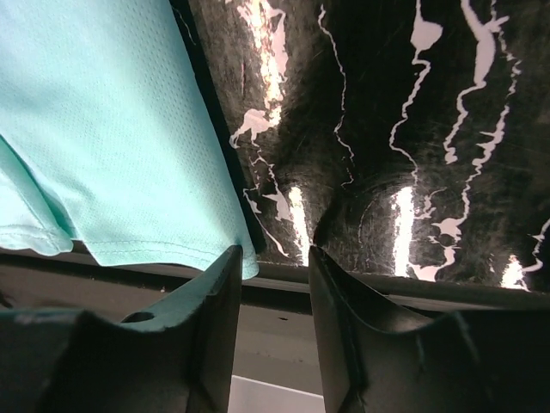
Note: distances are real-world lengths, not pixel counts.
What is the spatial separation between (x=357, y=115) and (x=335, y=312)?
0.060 meters

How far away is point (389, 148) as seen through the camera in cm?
10.9

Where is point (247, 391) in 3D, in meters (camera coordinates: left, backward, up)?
(0.029, -0.314, -0.170)

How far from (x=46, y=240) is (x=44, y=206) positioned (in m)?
0.021

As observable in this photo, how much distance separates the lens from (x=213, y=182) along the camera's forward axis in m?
0.132

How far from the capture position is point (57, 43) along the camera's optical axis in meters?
0.108

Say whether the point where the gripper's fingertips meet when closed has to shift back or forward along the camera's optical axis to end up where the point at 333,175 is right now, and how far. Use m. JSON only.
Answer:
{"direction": "back", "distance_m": 0.026}

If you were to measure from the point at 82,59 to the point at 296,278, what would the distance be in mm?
134

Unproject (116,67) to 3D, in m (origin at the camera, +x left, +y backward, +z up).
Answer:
(0.052, -0.106, 0.045)

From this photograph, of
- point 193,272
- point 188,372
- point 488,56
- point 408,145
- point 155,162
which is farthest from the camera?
point 193,272

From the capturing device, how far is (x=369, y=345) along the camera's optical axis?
54 millimetres

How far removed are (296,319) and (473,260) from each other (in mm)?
106

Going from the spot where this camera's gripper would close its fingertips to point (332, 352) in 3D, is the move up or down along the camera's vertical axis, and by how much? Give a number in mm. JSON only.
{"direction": "down", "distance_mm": 19}

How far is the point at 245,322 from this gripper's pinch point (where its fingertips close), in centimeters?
9.3

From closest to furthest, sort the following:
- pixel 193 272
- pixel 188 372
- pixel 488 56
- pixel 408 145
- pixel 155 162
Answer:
pixel 188 372
pixel 488 56
pixel 408 145
pixel 155 162
pixel 193 272

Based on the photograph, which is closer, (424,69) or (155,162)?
(424,69)

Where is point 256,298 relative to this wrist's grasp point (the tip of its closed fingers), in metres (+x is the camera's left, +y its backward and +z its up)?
(0.012, -0.056, -0.034)

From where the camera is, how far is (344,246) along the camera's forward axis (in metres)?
0.148

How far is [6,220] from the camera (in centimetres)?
19.0

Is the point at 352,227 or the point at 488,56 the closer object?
the point at 488,56

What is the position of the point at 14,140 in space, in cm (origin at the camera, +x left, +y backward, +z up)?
(11.6, -14.6, 3.0)

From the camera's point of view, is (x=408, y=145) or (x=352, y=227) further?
(x=352, y=227)

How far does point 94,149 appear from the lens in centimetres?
13.9

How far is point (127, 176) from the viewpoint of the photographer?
0.474 feet

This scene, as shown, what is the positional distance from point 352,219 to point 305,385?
18.4 centimetres

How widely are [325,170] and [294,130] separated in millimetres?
19

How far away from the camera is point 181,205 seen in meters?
0.145
